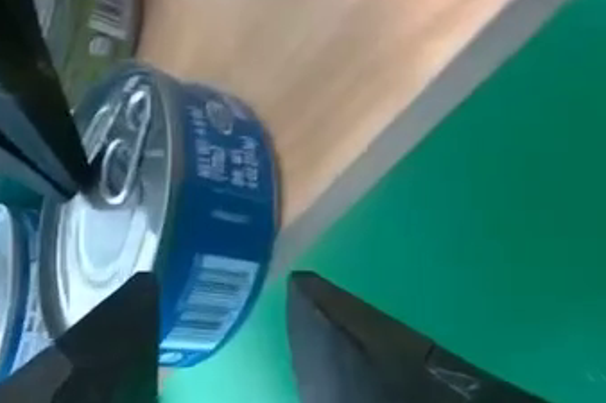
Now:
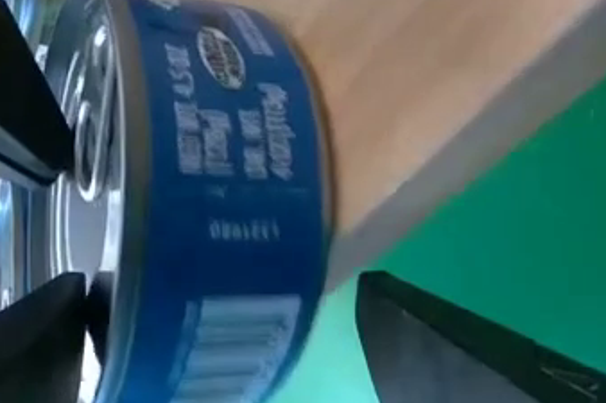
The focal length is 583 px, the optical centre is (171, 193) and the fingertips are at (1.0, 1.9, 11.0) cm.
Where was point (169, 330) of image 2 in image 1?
[183, 271]
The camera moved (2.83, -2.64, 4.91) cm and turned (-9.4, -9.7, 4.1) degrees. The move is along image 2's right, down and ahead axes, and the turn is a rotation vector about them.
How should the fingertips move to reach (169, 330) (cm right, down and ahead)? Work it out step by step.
Same point in image 1: (183, 271)
Lens distortion: small
With the camera's turn undone = (183, 271) rotated by (9.4, 9.7, -4.1) degrees = (285, 171)
Parallax in y = 171 - 330 = -159 px
Pixels from centre = 171 - 193 = -22 px
Depth = (focal length · move down - pixels from centre · move ahead) / parallax = (583 · (-2.64) - (-22) · 4.91) / (-159) = (-1539.12 - (-108.02)) / (-159) = -1431.1 / (-159) = 9.0 cm
Right of the camera = (x - centre x) · depth / focal length = (169 - 171) · 9.0 / 583 = 0.0 cm
Down from the camera = (y - centre y) · depth / focal length = (330 - 193) · 9.0 / 583 = 2.1 cm
Offset = (right, down, depth) - fingertips = (0.0, 2.1, 9.0) - (1.0, 1.9, 11.0) = (-1.0, 0.2, -2.0) cm
Between the fingers? yes
